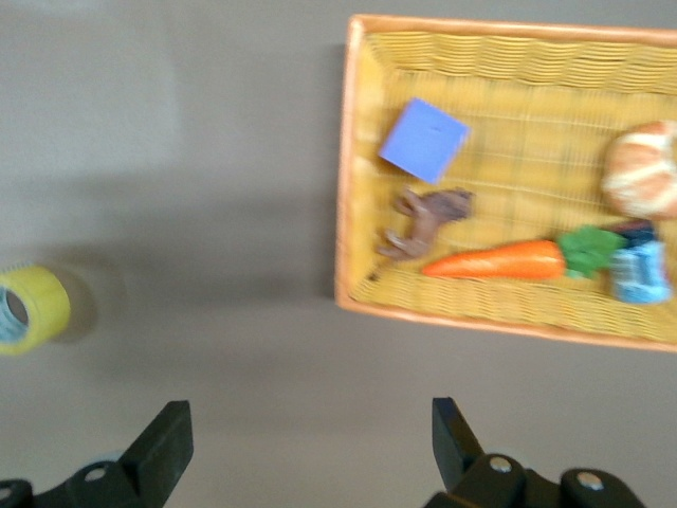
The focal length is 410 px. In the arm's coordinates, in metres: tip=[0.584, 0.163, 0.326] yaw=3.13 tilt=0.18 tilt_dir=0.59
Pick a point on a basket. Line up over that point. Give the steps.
Basket: at (544, 94)
Going straight down, the gripper lands at: (367, 252)
Offset right in the image ≈ 0.179 m
Offset up in the image ≈ 0.161 m
Image right, in the arm's axes = (cos(yaw), sin(yaw)) = (cos(3.13), sin(3.13)) = (-1.000, 0.012)
Image up, in the arm's axes = (-sin(yaw), cos(yaw)) = (-0.012, -1.000)
Move = offset right · image right + offset up · image up = 0.179 · (-1.000, 0.012) + 0.161 · (-0.012, -1.000) = (-0.181, -0.159) m
New position = tip + move = (0.584, 0.163) + (-0.181, -0.159) = (0.403, 0.004) m
Distance to move = √((-0.181)² + (-0.159)²) = 0.241 m
Already lined up (within 0.02 m)? 0.241 ≥ 0.02, so no
